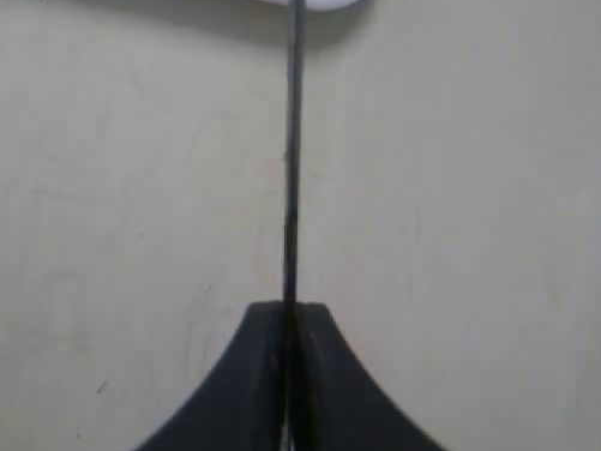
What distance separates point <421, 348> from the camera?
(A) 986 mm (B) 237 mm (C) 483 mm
(B)
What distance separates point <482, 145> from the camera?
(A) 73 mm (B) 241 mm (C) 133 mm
(B)
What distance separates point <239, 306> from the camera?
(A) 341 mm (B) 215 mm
(B)
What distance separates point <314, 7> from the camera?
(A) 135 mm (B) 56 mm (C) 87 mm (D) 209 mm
(D)
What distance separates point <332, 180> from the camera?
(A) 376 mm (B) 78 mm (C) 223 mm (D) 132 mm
(C)
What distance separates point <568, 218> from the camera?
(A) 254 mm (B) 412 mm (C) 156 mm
(A)
